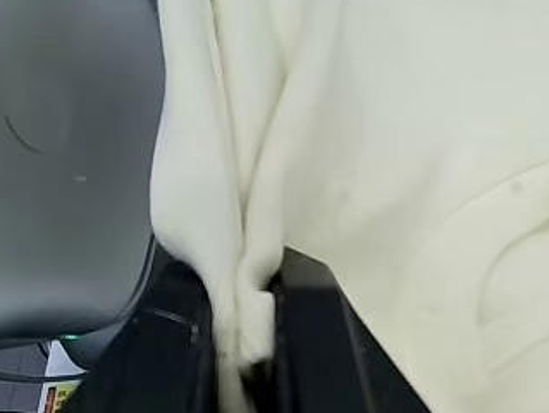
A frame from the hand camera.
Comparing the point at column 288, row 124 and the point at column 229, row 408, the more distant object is the point at column 288, row 124.
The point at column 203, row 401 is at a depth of 5.9 cm.
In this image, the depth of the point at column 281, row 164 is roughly 9.5 cm.
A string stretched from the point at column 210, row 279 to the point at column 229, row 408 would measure 1.7 cm.
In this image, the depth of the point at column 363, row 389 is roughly 6.1 cm.
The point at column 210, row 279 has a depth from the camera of 7.0 cm.
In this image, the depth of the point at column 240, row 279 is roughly 7.3 cm.
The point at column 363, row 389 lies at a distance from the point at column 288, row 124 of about 5.7 cm.
